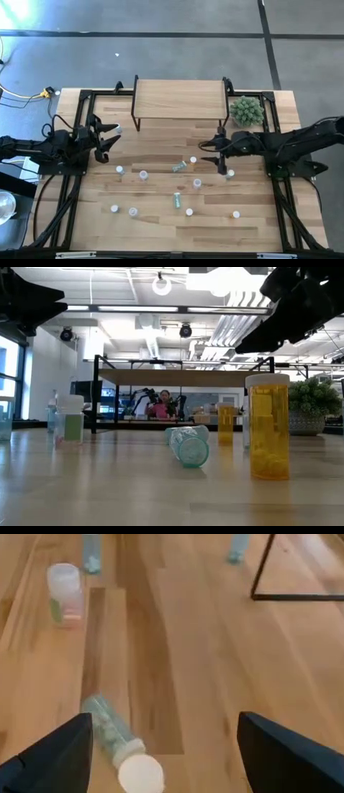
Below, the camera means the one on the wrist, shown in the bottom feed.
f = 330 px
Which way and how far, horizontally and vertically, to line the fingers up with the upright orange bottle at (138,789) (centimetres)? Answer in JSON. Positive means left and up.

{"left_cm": 1.2, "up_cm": -7.1}

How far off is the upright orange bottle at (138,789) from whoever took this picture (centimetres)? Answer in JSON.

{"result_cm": 18.4}

